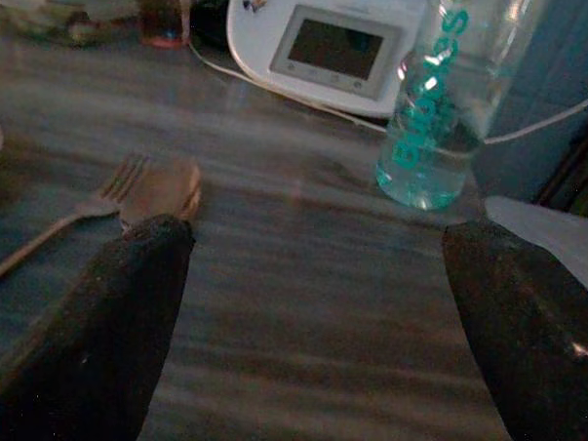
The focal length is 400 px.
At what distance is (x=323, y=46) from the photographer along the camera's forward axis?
38.4 cm

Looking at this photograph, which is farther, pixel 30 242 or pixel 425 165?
pixel 425 165

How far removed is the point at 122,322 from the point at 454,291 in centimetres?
7.2

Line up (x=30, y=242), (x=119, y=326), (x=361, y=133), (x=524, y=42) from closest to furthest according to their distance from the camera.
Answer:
(x=119, y=326) → (x=30, y=242) → (x=524, y=42) → (x=361, y=133)

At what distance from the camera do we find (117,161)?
0.819 ft

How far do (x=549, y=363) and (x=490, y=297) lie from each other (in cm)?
1.7

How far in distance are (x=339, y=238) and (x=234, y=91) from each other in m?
0.244

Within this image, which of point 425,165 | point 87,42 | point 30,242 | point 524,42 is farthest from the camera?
point 87,42

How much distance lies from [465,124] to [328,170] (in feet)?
0.314

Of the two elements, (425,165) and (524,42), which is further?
(425,165)

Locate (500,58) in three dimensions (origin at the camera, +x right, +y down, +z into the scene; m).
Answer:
(0.113, -0.089, 0.212)

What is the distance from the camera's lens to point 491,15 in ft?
0.660

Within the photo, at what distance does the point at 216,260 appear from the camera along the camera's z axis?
189 millimetres

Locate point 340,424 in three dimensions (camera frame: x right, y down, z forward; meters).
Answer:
(0.016, 0.068, 0.131)

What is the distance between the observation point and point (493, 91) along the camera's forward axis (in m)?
0.224

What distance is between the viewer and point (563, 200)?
609 millimetres

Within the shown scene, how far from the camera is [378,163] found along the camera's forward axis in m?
0.279

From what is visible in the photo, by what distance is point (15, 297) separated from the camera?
0.508 feet

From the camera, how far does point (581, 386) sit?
0.055 metres

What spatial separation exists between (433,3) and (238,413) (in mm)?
227

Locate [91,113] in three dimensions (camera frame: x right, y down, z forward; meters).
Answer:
(-0.157, -0.083, 0.305)

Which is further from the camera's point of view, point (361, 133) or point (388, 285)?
point (361, 133)

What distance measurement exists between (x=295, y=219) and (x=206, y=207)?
0.051m
